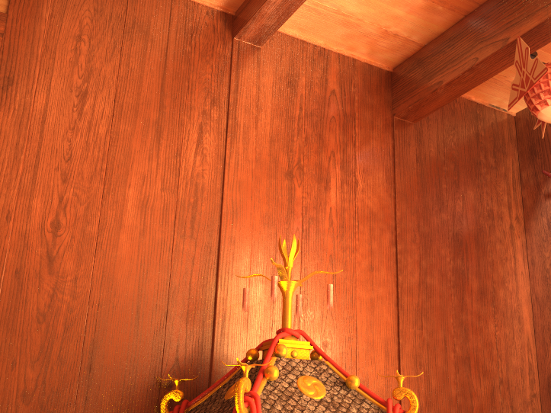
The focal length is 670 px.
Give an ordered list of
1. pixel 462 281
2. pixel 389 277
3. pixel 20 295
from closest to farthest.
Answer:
1. pixel 20 295
2. pixel 389 277
3. pixel 462 281

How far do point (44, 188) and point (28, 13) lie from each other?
0.62 m

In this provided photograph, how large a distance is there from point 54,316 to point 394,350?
131cm

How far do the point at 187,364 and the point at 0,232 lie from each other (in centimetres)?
72

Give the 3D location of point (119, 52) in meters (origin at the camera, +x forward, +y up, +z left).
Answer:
(2.50, 0.56, 0.56)

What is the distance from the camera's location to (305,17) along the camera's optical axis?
280 cm

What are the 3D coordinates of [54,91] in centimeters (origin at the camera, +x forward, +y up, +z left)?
(235, 39, 74)

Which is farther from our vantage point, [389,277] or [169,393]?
[389,277]

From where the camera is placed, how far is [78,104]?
7.79 ft

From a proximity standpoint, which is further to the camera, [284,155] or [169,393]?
[284,155]

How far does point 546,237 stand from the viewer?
124 inches

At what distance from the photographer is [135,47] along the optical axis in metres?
2.54

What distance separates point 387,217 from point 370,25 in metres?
0.82

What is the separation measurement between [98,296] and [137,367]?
26 cm

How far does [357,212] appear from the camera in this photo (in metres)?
2.81

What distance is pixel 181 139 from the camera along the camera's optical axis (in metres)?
2.52

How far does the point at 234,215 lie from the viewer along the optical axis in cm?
252

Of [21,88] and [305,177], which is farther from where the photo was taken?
[305,177]

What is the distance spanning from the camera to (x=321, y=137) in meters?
2.83

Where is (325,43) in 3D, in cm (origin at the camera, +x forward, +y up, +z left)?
(297, 72, -22)

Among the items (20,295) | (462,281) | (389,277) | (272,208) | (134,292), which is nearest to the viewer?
(20,295)

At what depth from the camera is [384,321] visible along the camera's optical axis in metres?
2.72

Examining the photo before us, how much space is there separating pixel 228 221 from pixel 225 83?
1.86 ft
